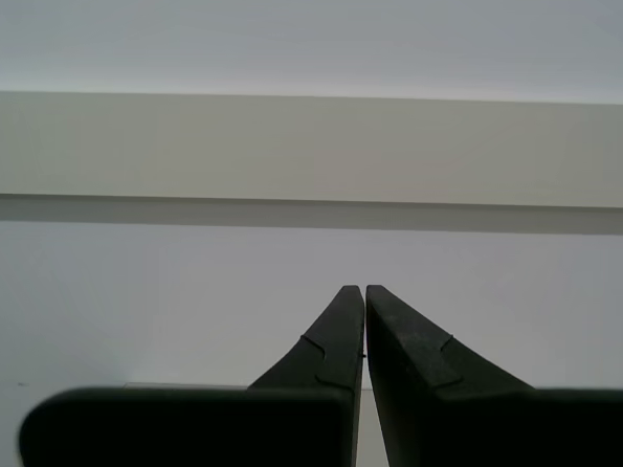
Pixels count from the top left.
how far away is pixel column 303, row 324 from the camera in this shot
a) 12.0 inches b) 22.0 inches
b
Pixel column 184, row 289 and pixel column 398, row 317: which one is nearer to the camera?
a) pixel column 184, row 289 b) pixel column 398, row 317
b
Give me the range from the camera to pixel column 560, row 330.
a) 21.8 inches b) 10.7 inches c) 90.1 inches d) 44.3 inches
a
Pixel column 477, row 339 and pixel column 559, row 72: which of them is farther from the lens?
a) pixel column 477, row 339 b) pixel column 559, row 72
a
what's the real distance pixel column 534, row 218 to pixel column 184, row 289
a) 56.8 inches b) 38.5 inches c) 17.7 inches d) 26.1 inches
c
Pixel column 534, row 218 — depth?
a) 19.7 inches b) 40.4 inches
a
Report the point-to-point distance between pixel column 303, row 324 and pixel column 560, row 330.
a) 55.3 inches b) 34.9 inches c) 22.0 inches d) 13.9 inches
d
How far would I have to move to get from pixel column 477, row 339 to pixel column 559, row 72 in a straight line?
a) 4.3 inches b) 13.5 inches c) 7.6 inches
b
